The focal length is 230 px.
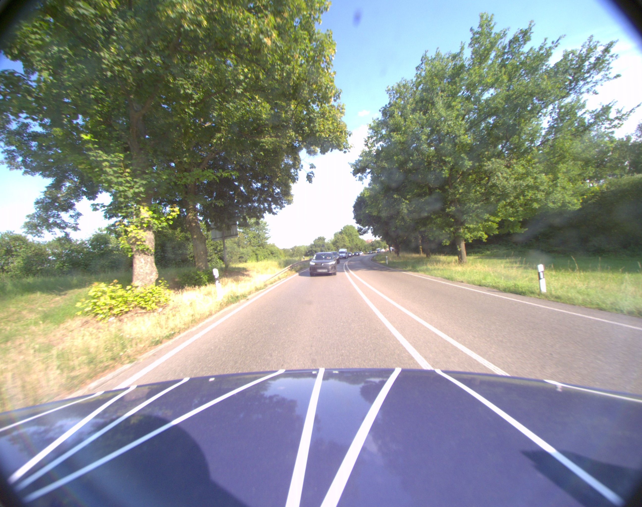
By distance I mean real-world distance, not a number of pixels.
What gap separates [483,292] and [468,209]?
428 inches

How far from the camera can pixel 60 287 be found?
8.15m

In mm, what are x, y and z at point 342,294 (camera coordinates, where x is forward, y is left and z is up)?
(8950, -817, -1520)

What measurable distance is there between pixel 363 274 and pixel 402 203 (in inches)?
439

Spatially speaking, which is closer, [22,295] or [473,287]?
[22,295]

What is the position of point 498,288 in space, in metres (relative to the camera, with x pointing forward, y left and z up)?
(8.72, -6.80, -1.24)

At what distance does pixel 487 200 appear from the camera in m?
16.4

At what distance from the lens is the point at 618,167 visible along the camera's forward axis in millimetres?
31492

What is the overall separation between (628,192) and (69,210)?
4161 centimetres

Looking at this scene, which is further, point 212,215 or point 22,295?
point 212,215

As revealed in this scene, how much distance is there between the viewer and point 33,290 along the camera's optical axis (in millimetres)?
7295

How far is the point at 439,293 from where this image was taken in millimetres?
8386

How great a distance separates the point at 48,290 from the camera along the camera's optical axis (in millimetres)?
7631

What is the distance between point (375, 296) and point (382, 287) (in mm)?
2258

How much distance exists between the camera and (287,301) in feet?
26.4

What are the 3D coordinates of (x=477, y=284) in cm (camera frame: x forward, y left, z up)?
(997, -684, -125)

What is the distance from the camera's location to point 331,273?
15786 mm

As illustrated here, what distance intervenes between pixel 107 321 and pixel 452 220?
60.7 ft

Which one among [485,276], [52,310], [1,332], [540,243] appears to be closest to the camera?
[1,332]

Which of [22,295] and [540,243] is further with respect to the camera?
[540,243]

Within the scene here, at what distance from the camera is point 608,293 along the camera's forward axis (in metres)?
7.42

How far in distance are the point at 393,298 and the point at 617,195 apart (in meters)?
33.5

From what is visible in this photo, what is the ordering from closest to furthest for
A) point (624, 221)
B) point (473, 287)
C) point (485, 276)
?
1. point (473, 287)
2. point (485, 276)
3. point (624, 221)
